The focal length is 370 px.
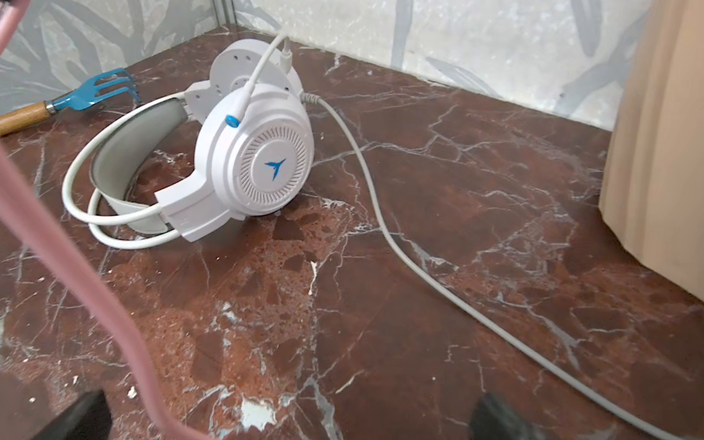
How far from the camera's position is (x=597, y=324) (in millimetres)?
246

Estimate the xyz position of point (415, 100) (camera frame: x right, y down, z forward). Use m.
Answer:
(0.067, -0.126, 0.424)

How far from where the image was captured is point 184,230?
257 mm

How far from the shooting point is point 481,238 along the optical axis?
0.948 ft

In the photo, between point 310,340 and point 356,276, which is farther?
point 356,276

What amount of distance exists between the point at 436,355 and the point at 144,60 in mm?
599

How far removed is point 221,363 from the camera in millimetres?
220

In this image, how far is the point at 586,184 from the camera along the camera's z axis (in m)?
0.33

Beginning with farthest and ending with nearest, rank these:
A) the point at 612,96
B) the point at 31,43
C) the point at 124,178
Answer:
the point at 31,43
the point at 612,96
the point at 124,178

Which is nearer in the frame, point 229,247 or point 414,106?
point 229,247

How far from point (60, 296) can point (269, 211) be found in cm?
17.2

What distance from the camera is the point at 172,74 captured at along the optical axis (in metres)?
0.51

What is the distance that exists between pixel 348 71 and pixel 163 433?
0.42 m

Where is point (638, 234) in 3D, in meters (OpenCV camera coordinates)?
(0.169, 0.007, 0.260)

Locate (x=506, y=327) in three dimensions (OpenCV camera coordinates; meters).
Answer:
(0.088, 0.059, 0.243)

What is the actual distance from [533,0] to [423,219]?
9.91 inches

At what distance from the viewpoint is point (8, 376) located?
20.8 centimetres

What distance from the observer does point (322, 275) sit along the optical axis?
10.44 inches

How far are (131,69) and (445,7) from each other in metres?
0.47

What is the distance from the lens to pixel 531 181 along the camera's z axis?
1.080 feet

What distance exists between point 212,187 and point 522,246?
0.727 ft

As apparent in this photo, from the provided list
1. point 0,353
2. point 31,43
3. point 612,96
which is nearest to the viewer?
point 0,353

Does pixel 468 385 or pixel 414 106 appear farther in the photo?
pixel 414 106
